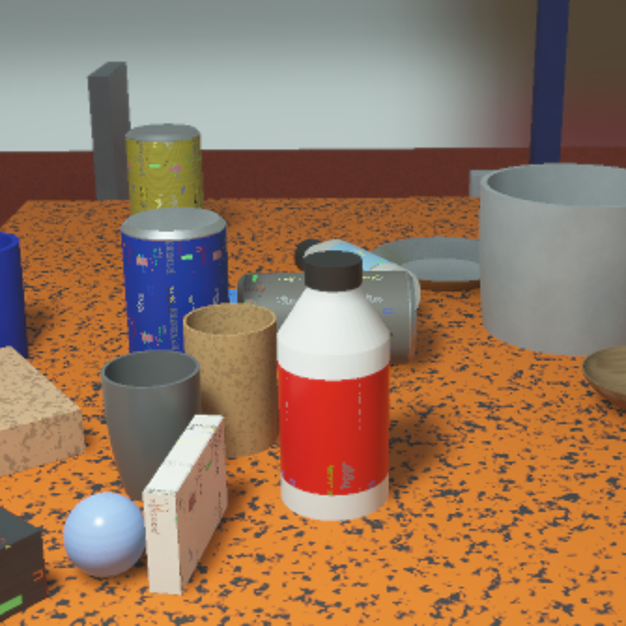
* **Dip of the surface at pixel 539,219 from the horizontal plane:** 90°
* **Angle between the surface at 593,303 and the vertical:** 3°
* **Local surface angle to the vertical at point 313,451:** 0°
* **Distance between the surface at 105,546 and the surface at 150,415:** 8.3 centimetres
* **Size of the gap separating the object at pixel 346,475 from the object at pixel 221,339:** 3.6 centimetres
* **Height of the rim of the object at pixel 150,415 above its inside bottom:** 6.9 centimetres
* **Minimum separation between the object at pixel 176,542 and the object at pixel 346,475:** 3.0 centimetres
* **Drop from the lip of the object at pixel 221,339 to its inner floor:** 7.1 centimetres
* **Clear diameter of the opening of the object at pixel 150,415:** 4.9 centimetres
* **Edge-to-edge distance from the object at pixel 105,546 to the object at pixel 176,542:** 0.7 centimetres
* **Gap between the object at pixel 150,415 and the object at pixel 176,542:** 0.8 centimetres
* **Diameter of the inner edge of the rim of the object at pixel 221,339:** 5.2 centimetres
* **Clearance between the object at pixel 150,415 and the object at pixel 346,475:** 4.3 centimetres
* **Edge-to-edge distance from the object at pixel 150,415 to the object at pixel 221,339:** 1.7 centimetres
